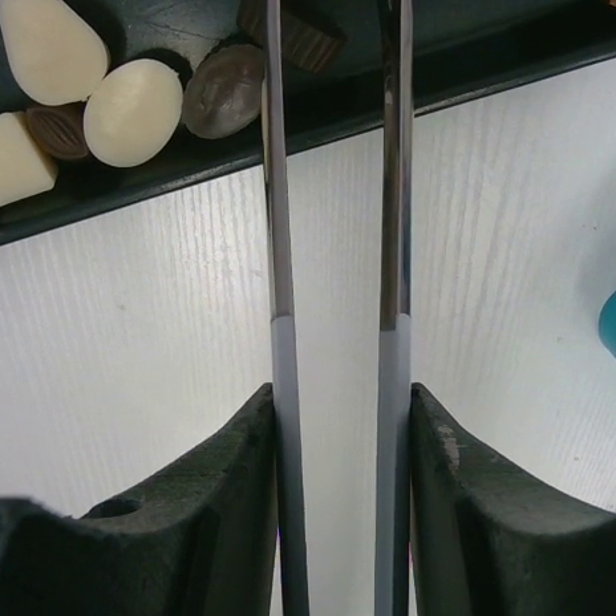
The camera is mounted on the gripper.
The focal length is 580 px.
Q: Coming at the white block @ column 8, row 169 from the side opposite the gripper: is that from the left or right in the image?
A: Left.
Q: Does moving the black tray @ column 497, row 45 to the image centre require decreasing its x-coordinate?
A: Yes.
